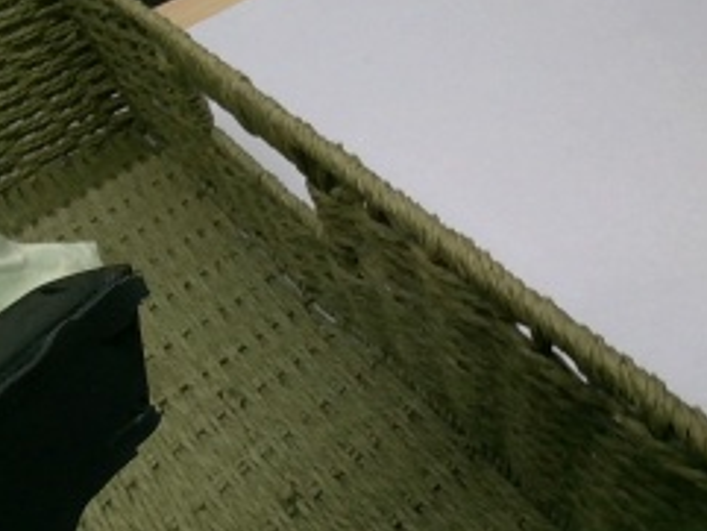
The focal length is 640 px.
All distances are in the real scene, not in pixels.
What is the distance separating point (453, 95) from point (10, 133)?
0.241 metres

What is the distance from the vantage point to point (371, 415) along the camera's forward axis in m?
0.239

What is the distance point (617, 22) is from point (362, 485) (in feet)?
1.055

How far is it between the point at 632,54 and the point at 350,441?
0.913 ft

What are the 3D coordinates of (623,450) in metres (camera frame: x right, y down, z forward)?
(0.055, 0.037, 0.123)

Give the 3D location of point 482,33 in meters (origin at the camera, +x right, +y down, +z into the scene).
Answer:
(0.082, -0.147, 0.399)

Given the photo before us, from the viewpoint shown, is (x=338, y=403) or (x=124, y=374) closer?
(x=124, y=374)

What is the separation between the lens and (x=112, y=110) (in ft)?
1.253

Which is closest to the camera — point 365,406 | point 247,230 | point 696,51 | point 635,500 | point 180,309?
point 635,500

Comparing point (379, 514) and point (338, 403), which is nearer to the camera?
point (379, 514)

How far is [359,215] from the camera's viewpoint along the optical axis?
169 millimetres

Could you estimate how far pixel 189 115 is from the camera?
0.868ft

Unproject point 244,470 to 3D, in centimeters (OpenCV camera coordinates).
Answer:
(-3.9, 7.5, 23.5)

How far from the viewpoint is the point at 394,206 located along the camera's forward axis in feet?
0.479

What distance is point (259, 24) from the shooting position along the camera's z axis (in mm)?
462

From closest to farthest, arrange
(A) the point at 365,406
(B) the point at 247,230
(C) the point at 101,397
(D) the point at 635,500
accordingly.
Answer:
(C) the point at 101,397 < (D) the point at 635,500 < (A) the point at 365,406 < (B) the point at 247,230

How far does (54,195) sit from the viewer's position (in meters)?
0.363

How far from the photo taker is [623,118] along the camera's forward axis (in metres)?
0.325

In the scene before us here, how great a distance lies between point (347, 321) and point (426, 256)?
0.402 ft

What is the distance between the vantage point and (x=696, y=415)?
100 millimetres

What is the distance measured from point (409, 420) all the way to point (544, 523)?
0.195ft

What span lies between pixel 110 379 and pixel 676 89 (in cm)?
34.2

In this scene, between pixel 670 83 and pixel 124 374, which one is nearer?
pixel 124 374
